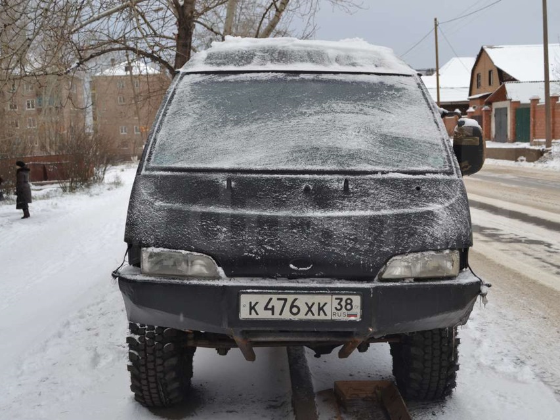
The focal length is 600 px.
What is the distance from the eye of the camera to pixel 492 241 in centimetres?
842

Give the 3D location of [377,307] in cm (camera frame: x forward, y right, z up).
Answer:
(275, 45, -45)

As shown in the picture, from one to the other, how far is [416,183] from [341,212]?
48 centimetres

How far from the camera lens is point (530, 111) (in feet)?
119

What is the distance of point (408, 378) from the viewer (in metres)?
3.24

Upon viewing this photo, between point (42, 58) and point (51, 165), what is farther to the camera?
point (51, 165)

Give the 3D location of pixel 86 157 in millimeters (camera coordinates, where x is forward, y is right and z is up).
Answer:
(20365, -6547, 1765)

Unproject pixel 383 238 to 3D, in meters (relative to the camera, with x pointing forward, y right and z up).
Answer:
(2.82, 0.49, -0.13)

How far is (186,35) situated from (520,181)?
12.7 m

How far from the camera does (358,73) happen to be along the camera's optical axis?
148 inches

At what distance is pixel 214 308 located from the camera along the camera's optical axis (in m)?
2.78

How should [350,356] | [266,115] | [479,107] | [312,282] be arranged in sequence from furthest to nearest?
1. [479,107]
2. [350,356]
3. [266,115]
4. [312,282]

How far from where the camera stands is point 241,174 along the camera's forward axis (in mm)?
3134

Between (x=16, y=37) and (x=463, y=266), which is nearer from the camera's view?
(x=463, y=266)

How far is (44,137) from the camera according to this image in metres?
23.8

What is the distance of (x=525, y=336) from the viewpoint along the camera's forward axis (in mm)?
4442

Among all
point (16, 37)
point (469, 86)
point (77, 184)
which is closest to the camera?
point (16, 37)

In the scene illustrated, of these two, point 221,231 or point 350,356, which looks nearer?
point 221,231

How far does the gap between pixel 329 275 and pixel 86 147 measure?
18976mm

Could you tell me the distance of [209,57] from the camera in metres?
3.93

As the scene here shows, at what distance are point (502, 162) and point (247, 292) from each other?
93.2 feet

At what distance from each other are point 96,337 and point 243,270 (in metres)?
2.38

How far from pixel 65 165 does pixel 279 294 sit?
18565 millimetres
